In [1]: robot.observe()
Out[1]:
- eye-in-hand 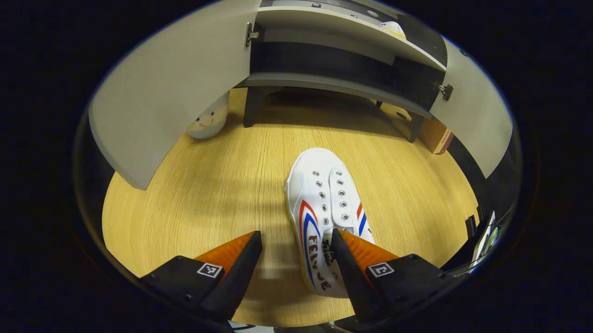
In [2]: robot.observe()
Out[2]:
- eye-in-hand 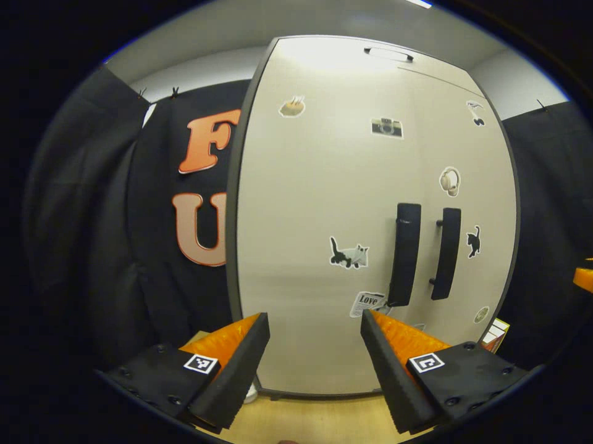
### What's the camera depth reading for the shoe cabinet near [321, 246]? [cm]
The shoe cabinet near [321, 246] has a depth from the camera of 23.2 centimetres.

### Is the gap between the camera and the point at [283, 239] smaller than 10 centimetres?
no

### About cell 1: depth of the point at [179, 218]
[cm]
The camera sees the point at [179, 218] at a depth of 14.9 centimetres.

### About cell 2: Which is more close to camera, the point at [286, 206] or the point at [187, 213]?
Of the point at [286, 206] and the point at [187, 213], the one in front from the camera's view is the point at [286, 206].

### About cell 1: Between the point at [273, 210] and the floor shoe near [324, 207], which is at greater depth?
Looking at the point at [273, 210] and the floor shoe near [324, 207], the one further back is the point at [273, 210].

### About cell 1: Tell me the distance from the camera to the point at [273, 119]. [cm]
The distance between the camera and the point at [273, 119] comes out to 31.3 centimetres.

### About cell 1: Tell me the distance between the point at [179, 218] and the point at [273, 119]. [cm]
A straight line from the point at [179, 218] to the point at [273, 119] would be 28.8 centimetres long.

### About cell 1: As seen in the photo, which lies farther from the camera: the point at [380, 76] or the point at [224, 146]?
Out of the point at [380, 76] and the point at [224, 146], the one further from the camera is the point at [380, 76].

